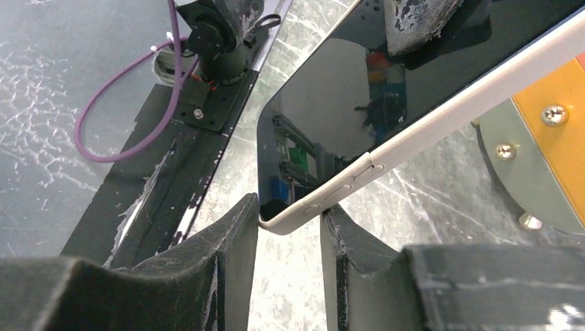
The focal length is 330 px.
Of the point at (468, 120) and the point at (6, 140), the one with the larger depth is the point at (6, 140).
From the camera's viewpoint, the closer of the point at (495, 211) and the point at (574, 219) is the point at (574, 219).
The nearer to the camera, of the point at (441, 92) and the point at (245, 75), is the point at (441, 92).
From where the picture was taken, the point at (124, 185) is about 0.400 m away.
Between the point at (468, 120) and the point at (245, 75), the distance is 0.415 m.
